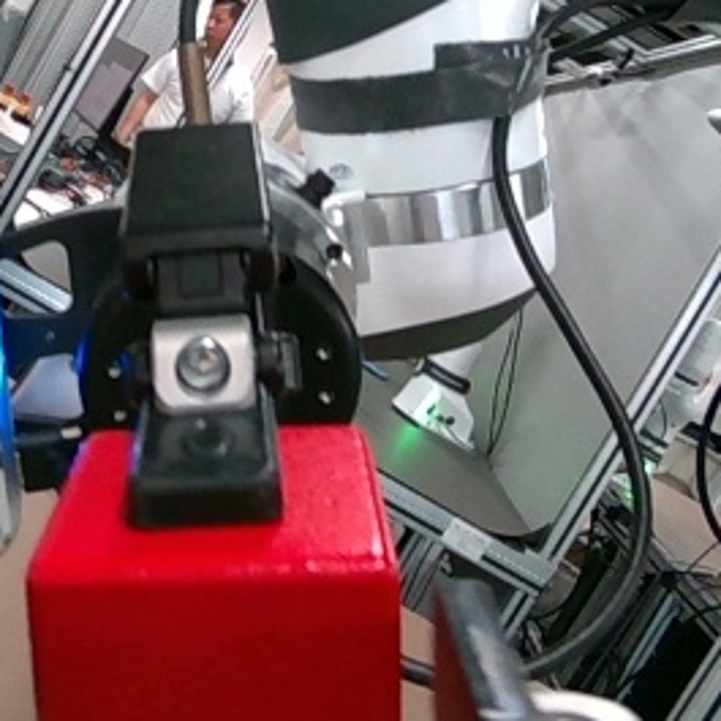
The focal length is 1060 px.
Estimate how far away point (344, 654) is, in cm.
14.9
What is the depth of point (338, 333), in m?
0.252
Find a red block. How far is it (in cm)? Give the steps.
Pixel: (213, 659)
Endpoints: (34, 646), (398, 646)
Size in the image = 398 - 34 = 364 px
Real size ≈ 5.2 cm
Distance = focal length × real size / size in the image = 1060 × 5.2 / 364 = 15.1 cm
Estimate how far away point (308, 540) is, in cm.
15.5
